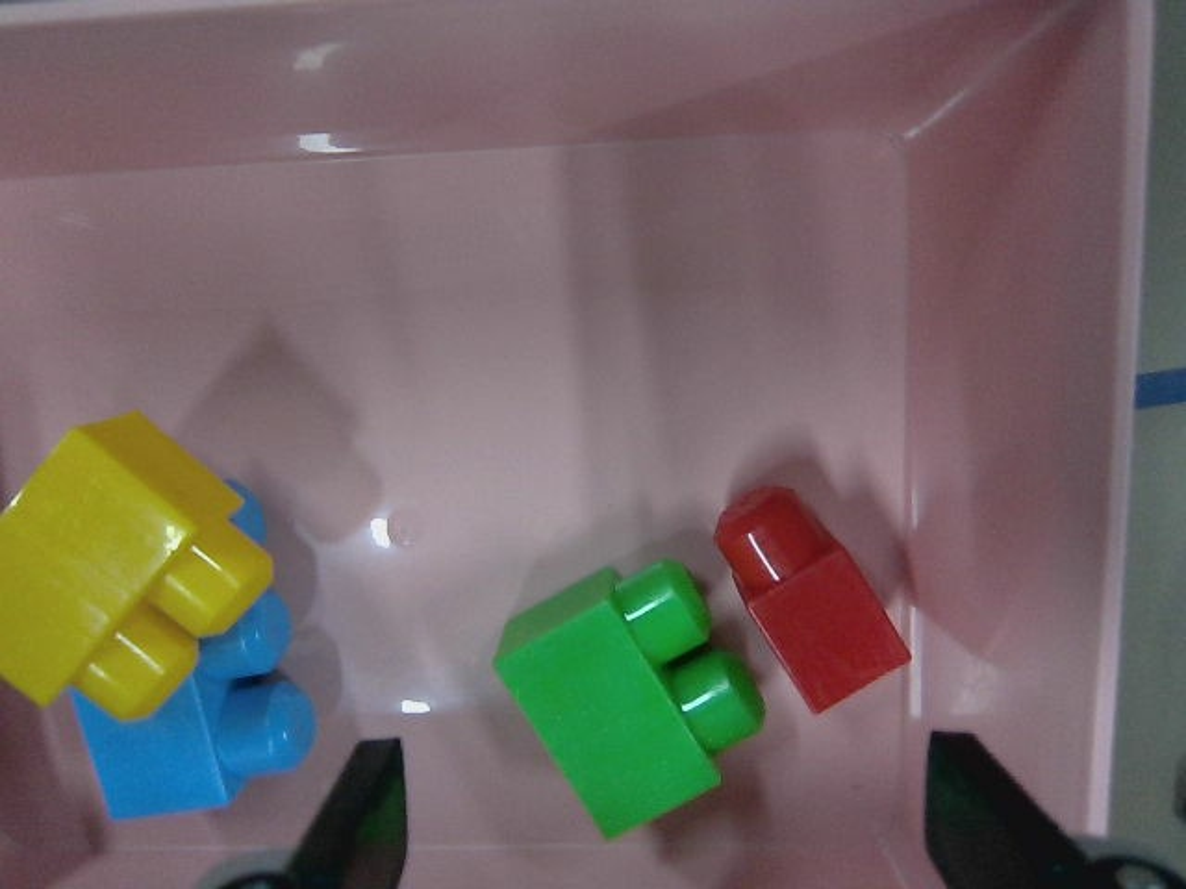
Suppose the blue block near (x=232, y=726) leans over sideways onto the green block near (x=632, y=704). Which side of the blue block near (x=232, y=726) should be propped, left or right, camera's view?
right
In the picture, is moving to the blue block near (x=232, y=726) from the centre a move towards or away from the right edge?
away from
